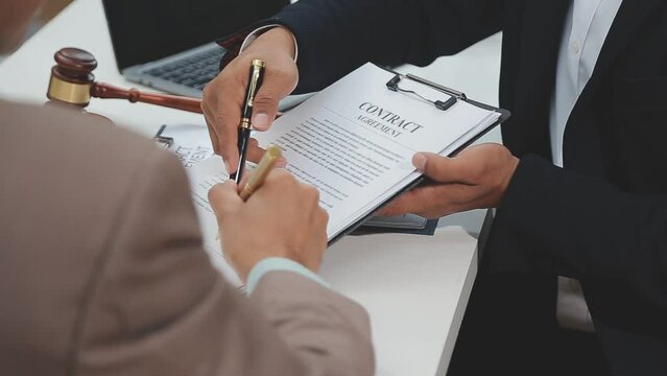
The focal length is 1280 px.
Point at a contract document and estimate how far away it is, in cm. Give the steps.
Position in the image: (362, 141)
Endpoints: (196, 194), (506, 113)
Span in the image = √((506 - 196)² + (194 - 113)²) = 320 px
Actual span ≈ 38.6 cm
Depth = focal length · actual span / span in the image = 1280 · 38.6 / 320 = 154.4 cm
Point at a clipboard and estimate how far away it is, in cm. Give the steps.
Position in the image: (441, 107)
Endpoints: (330, 244), (455, 90)
Span in the image = √((455 - 330)² + (244 - 90)²) = 198 px
Actual span ≈ 24.6 cm
Depth = focal length · actual span / span in the image = 1280 · 24.6 / 198 = 159.0 cm
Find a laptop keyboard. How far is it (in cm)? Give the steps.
Position in the image: (191, 69)
Endpoints: (146, 73), (219, 63)
Span in the image = √((219 - 146)² + (73 - 63)²) = 74 px
Actual span ≈ 10.9 cm
Depth = focal length · actual span / span in the image = 1280 · 10.9 / 74 = 188.5 cm
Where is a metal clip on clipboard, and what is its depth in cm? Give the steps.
Position in the image: (430, 85)
Endpoints: (389, 79), (467, 99)
Span in the image = √((467 - 389)² + (99 - 79)²) = 81 px
Actual span ≈ 9.9 cm
Depth = focal length · actual span / span in the image = 1280 · 9.9 / 81 = 156.4 cm
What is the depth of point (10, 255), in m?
0.995
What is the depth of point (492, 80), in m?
1.934
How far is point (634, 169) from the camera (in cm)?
158.2
